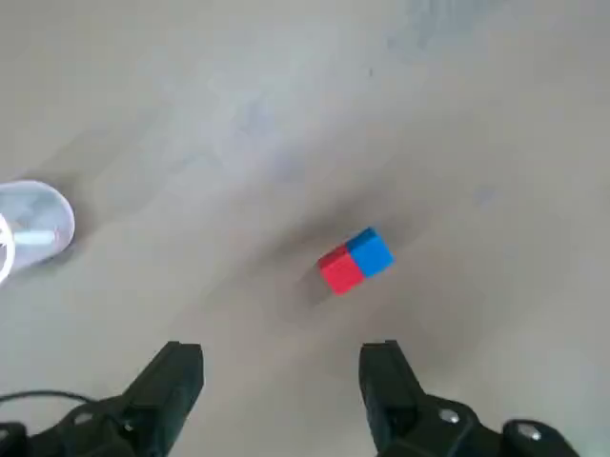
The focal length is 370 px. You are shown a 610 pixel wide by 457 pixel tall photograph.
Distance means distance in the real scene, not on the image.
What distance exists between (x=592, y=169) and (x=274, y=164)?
1.167 ft

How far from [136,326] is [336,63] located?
1.169 ft

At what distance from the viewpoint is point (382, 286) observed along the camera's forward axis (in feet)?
1.388

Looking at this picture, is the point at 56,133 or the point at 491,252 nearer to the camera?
the point at 56,133

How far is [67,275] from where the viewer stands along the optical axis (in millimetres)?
395

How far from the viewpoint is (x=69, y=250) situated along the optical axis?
39.0 cm

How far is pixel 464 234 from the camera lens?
1.366ft

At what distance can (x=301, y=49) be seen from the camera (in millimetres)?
362

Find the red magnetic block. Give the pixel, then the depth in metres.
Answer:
[338,269], 0.374 metres

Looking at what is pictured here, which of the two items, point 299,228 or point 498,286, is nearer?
point 299,228

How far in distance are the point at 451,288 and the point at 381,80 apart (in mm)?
246

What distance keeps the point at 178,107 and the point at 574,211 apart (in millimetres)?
450

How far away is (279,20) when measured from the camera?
35.4 centimetres

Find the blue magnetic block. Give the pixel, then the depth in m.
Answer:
[372, 251], 0.375 m

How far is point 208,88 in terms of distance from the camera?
0.363m

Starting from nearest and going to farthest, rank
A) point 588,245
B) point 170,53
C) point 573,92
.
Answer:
point 170,53, point 573,92, point 588,245

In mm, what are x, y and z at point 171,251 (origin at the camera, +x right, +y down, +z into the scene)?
(-148, 21, 397)

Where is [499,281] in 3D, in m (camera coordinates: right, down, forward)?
(0.227, 0.058, 0.433)

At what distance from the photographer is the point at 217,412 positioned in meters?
0.445
